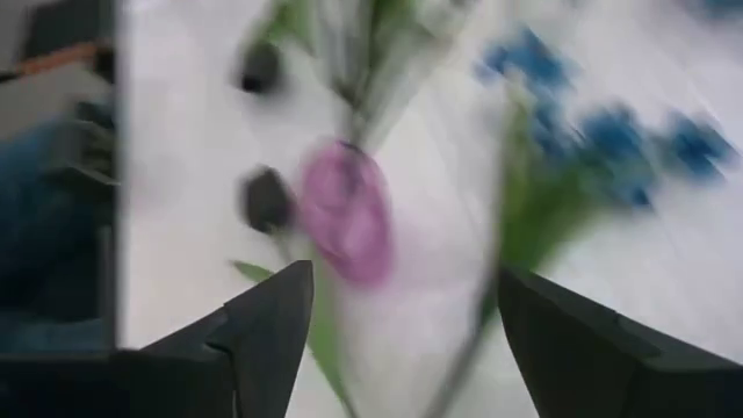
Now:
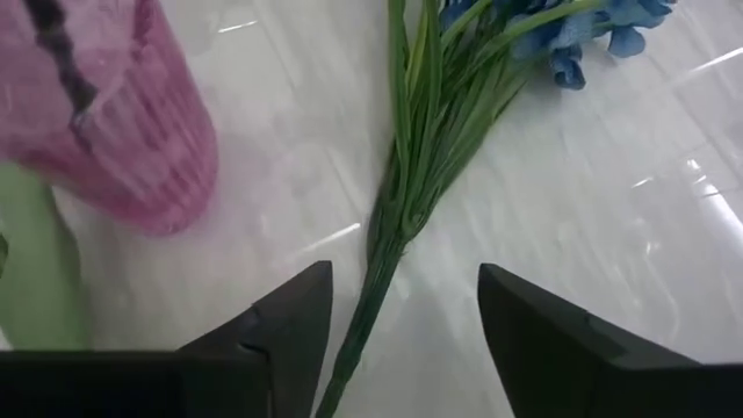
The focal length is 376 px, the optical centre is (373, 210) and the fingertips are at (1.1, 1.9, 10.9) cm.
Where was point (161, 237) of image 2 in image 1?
[358, 291]
